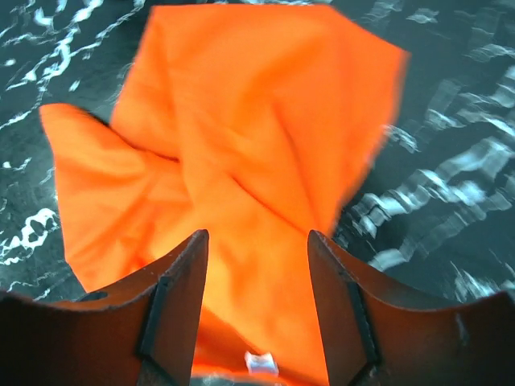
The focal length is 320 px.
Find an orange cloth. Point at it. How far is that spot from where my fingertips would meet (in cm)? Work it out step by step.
Where the fingertips would meet: pixel (256, 237), depth: about 14.9 cm
Orange cloth: pixel (253, 110), depth: about 24.3 cm
Forward = object depth - fingertip depth = 24.3 - 14.9 = 9.4 cm
Right of the fingertips: about -0.4 cm
Down from the fingertips: about -8.6 cm
Distance = sqrt(forward^2 + right^2 + down^2) = sqrt(9.4^2 + (-0.4)^2 + (-8.6)^2) = 12.7 cm
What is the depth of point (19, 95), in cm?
27.6
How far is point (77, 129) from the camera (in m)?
0.258
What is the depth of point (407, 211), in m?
0.281
